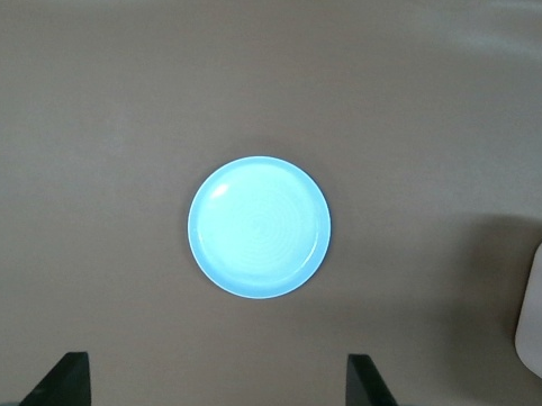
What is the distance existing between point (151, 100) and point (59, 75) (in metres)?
0.131

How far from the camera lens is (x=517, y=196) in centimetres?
60.2

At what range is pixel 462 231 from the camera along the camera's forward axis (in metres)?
0.598

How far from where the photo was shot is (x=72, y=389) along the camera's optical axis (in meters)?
0.131

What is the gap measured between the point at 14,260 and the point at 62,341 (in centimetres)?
12.9

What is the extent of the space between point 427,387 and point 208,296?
32.2cm

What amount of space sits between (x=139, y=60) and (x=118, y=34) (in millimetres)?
46

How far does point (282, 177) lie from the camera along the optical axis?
1.901 ft

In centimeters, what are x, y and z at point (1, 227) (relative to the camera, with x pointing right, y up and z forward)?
(-36.9, -3.4, 57.1)

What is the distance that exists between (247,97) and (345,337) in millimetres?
350

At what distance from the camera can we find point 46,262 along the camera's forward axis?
22.59 inches

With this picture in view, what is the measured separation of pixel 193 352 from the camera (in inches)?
22.88

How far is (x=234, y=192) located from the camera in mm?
579

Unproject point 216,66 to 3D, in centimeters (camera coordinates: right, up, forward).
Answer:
(-7.4, 18.2, 58.6)

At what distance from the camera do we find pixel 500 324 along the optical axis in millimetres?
600

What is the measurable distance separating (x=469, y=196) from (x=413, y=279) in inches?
5.30

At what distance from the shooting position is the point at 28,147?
1.883 ft

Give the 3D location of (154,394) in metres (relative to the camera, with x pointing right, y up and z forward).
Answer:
(-0.159, -0.261, 0.578)
